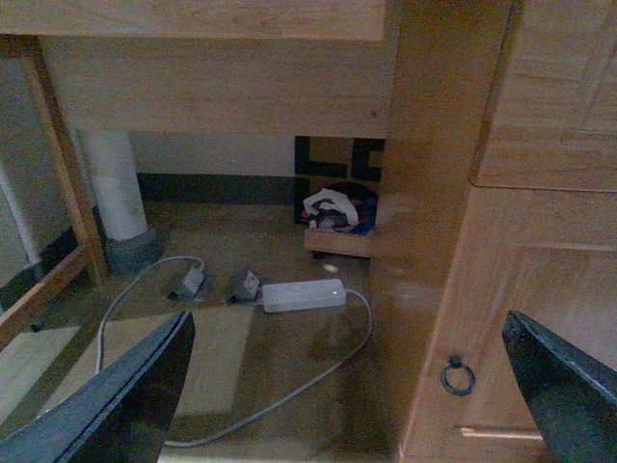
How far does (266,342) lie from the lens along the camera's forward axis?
2.807ft

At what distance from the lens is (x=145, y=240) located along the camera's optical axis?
100.1 centimetres

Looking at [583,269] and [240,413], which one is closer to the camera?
[583,269]

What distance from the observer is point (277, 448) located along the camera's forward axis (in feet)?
2.22

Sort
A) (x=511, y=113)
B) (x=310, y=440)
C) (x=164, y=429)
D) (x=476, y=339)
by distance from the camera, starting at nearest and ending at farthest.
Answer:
1. (x=164, y=429)
2. (x=511, y=113)
3. (x=476, y=339)
4. (x=310, y=440)

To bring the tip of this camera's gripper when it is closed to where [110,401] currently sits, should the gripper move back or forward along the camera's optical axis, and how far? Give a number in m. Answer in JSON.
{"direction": "back", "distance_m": 0.033}

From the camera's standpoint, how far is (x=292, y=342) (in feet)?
2.81

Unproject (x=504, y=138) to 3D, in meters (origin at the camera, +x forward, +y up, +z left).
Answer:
(0.344, 0.088, -0.177)

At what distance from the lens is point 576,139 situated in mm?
344

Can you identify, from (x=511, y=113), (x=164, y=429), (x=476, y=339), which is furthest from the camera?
(x=476, y=339)

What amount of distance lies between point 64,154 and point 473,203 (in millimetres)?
896

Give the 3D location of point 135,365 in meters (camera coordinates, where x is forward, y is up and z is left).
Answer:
(0.075, -0.025, 0.034)

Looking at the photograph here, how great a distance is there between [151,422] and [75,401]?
2.2cm

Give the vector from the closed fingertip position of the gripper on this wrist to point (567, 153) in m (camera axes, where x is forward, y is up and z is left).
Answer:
(0.250, 0.098, -0.230)

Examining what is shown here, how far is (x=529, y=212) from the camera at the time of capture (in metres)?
0.38

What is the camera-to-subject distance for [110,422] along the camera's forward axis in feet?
0.22

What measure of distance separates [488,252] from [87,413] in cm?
41.0

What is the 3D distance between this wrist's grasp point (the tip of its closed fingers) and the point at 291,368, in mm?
753

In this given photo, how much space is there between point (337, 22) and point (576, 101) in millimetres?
218

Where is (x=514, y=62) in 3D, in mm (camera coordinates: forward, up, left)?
(311, 142, -168)

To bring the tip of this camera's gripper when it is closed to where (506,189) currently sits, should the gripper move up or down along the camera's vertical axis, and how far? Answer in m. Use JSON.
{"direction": "up", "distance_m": 0.068}

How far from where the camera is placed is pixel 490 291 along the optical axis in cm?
43.0

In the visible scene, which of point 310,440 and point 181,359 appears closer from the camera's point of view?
point 181,359

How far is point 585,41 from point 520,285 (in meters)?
0.24

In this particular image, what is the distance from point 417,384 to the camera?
0.52m

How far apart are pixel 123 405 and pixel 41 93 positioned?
980 mm

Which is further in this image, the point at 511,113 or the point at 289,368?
the point at 289,368
